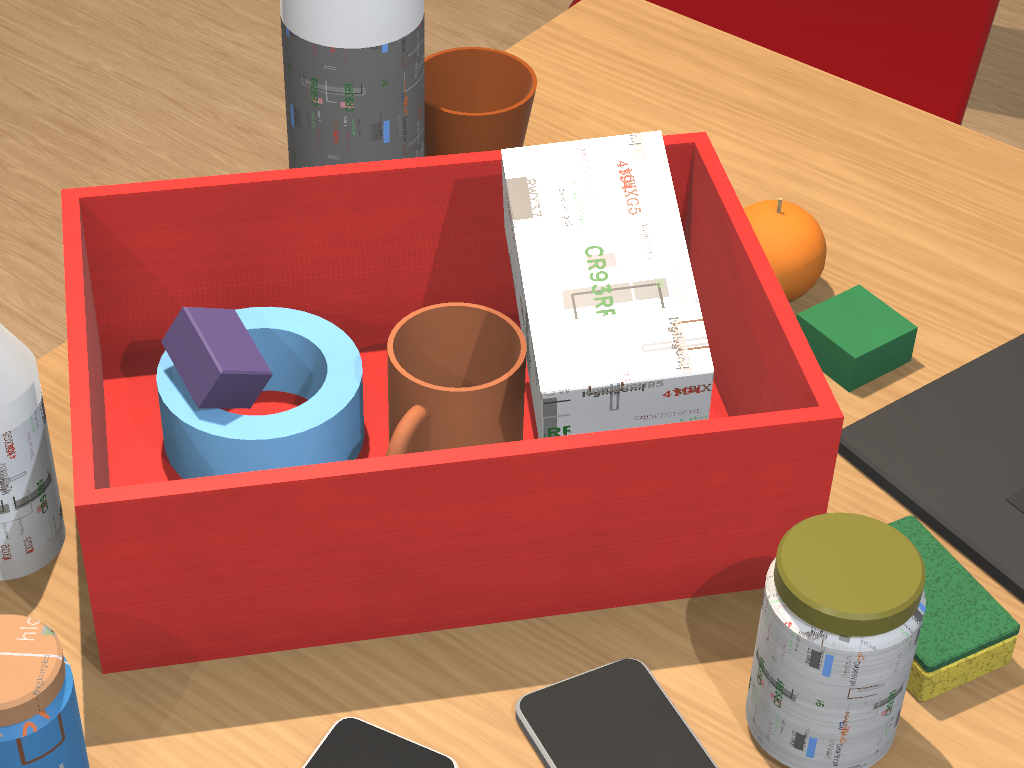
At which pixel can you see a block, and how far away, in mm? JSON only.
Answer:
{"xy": [857, 337], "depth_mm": 1180}

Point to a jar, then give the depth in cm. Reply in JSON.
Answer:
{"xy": [835, 642], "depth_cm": 89.8}

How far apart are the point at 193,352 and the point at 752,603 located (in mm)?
333

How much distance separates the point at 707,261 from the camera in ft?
3.831

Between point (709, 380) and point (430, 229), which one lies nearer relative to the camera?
point (709, 380)

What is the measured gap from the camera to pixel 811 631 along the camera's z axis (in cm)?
90.1

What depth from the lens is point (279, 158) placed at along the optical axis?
8.865 feet

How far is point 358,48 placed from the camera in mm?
1171

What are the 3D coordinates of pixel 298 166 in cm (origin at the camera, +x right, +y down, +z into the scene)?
(-13.6, -13.8, 124.8)

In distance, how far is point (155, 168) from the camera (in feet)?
8.780

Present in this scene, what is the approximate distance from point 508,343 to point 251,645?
8.52 inches

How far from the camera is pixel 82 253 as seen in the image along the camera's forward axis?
107.6cm

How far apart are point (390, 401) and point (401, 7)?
0.839ft

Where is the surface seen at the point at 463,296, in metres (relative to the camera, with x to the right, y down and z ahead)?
(-0.030, -0.054, 1.210)

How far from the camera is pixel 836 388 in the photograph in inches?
46.65

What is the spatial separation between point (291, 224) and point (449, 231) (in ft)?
0.313

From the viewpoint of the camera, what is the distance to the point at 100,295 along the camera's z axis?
3.791 feet

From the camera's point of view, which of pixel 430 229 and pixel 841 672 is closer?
pixel 841 672

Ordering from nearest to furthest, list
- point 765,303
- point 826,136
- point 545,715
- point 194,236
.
point 545,715
point 765,303
point 194,236
point 826,136
